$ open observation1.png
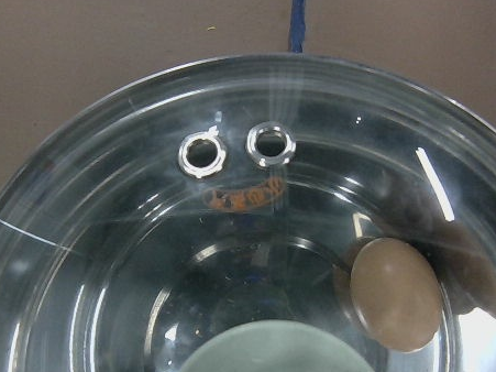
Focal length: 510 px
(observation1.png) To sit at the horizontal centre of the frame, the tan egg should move left.
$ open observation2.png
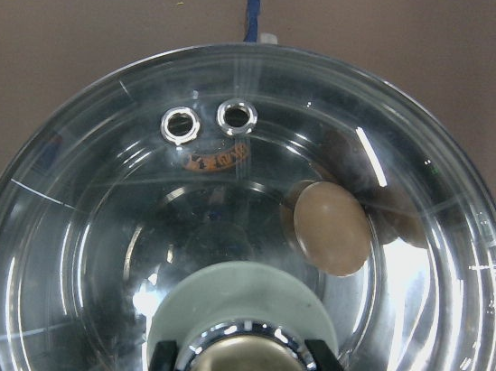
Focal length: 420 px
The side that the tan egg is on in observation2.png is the right.
